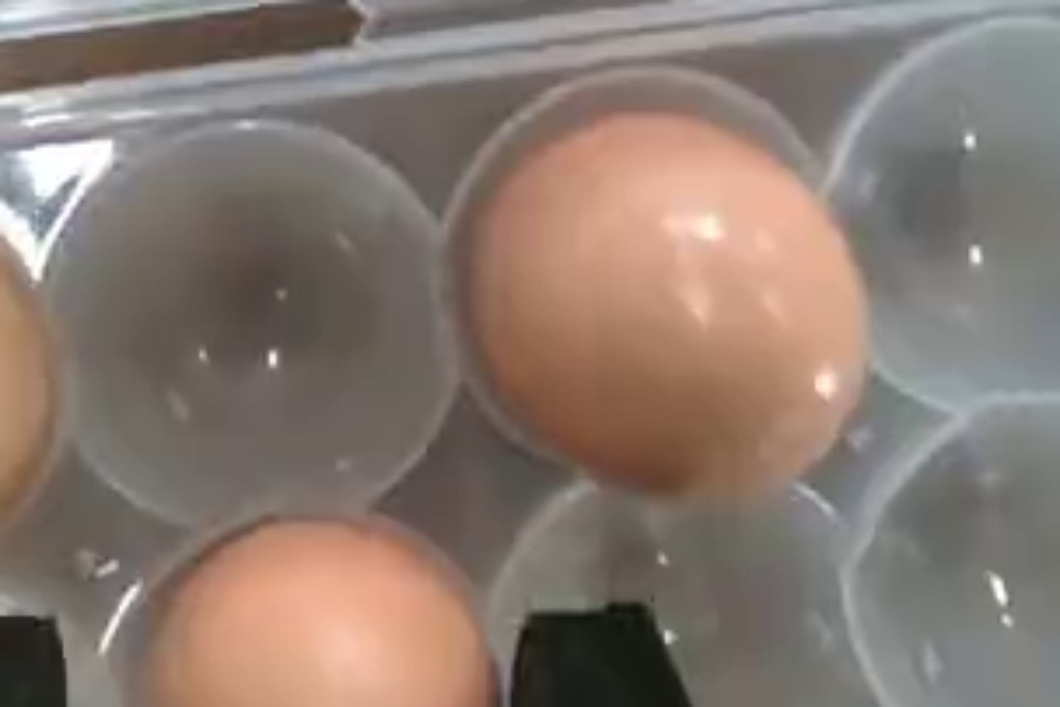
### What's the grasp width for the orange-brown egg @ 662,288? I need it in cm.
4.4 centimetres

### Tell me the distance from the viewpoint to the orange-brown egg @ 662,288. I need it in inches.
I'd estimate 5.6 inches.

